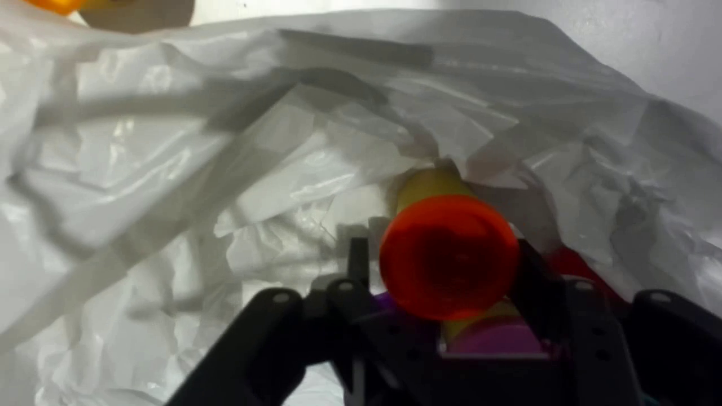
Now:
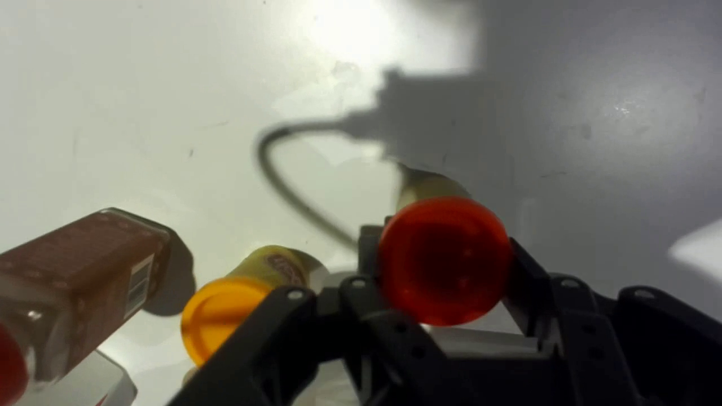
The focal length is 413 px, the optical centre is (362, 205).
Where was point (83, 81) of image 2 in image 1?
out of view
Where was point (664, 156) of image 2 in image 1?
out of view
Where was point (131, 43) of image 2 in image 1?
out of view
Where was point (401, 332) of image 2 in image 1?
on the gripper
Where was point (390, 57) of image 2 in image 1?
out of view
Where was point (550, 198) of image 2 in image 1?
out of view
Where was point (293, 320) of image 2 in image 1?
on the gripper
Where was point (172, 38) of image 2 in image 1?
out of view
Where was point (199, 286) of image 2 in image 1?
out of view
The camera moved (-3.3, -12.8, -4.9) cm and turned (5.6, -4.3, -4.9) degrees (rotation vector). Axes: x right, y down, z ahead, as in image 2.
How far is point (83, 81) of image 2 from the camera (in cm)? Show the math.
Same point in image 1: out of view, so can't triangulate
Depth by eye ≈ 20.7 cm
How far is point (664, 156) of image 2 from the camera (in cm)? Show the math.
Same point in image 1: out of view, so can't triangulate
Depth by eye ≈ 18.7 cm
